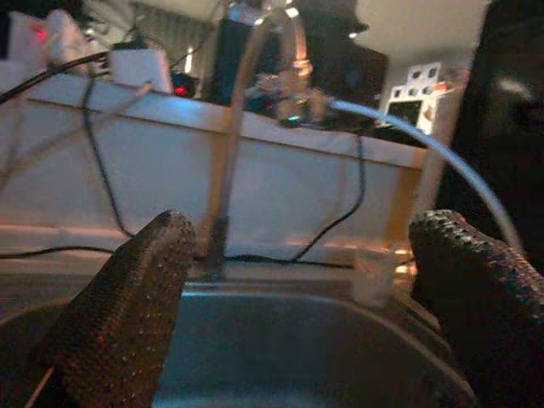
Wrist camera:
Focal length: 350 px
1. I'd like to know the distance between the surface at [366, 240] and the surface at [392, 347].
22.2 centimeters
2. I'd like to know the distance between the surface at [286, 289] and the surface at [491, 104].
36.8 centimeters
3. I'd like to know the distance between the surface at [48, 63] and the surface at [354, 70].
45.2 centimeters
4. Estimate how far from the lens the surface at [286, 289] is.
49.9 centimeters
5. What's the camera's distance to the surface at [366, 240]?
62.8 centimeters
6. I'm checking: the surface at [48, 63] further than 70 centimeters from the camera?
no
